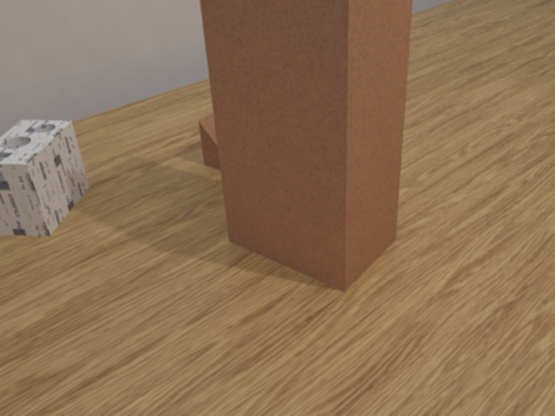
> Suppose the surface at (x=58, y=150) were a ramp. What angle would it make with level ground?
About 90 degrees.
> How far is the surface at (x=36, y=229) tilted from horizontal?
About 90 degrees.
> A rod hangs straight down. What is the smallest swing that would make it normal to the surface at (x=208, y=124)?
About 46 degrees.
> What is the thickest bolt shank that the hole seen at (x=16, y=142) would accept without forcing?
About 2.6cm.
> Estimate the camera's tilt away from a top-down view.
About 57 degrees.
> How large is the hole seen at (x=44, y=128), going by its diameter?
About 2.0cm.
